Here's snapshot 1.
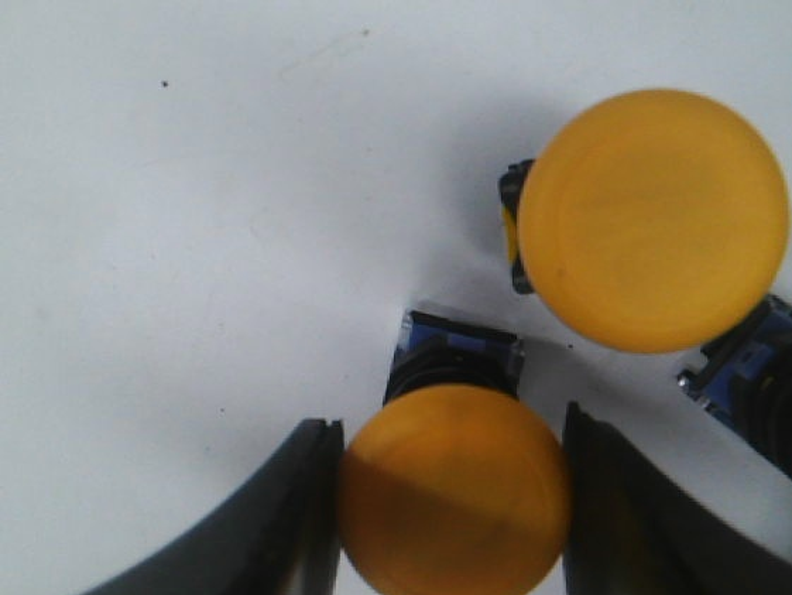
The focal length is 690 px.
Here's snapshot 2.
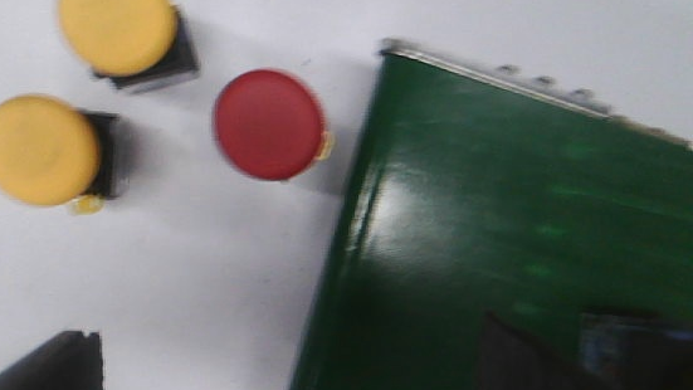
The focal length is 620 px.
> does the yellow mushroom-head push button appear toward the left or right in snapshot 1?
Right.
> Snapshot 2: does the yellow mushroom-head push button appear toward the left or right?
Left.
